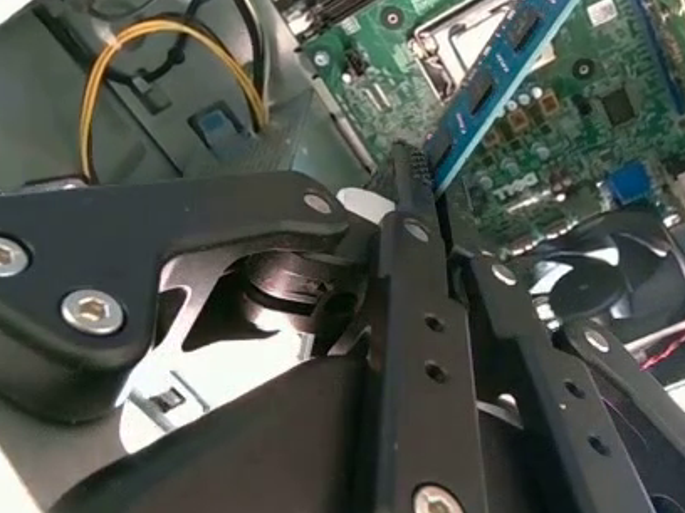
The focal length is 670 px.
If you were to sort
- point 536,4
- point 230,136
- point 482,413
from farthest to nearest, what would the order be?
point 230,136 > point 536,4 > point 482,413

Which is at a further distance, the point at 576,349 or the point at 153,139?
the point at 153,139

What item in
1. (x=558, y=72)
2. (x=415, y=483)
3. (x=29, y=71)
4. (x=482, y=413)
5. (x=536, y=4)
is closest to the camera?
(x=415, y=483)

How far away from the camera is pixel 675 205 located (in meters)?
0.355

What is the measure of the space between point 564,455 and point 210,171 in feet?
0.995

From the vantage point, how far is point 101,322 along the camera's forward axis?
0.076 meters

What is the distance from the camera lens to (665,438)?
0.100 metres

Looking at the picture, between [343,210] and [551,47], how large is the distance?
259 mm

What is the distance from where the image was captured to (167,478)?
0.066m

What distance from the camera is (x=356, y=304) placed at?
12.1 cm

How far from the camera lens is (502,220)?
0.399 metres

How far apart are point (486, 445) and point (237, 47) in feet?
1.025

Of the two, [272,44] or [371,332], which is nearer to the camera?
[371,332]

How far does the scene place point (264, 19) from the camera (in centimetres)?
34.8

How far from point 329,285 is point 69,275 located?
0.162 ft

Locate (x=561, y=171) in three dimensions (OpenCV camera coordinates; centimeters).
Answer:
(12.7, -4.9, 37.8)

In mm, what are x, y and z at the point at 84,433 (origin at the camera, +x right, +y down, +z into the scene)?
(-29, 20, 77)

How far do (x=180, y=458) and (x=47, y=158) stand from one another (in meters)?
0.262

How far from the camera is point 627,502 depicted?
77mm

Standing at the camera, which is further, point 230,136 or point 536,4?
point 230,136

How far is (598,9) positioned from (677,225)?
0.404 ft

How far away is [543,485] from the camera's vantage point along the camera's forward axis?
8.3 centimetres

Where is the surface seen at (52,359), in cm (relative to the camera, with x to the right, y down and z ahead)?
(-3.0, 1.1, 7.1)
